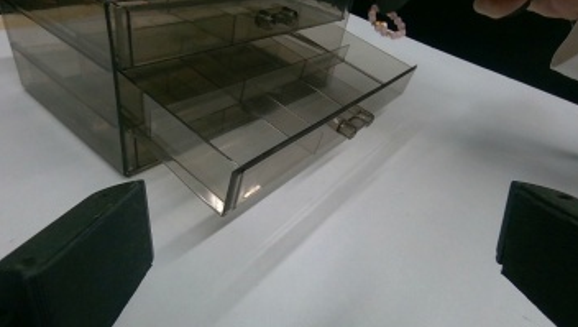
Question: Q: distance between point (148, 191) and the open drawer located at (273, 127)? Roughly is fine.
Answer: My estimate is 5 inches.

Question: Is the open drawer located at (273, 127) farther from the camera than point (230, 166), or is it the other way around?
Answer: The open drawer located at (273, 127) is further.

Question: Point (148, 191): more than 4 inches from the lens or not?
Answer: yes

Question: Range to point (309, 206)? Roughly is fine.
Answer: Depth: 9 inches.

Question: Give me the depth of point (298, 107). Roughly is fine.
Answer: Estimated at 13 inches.

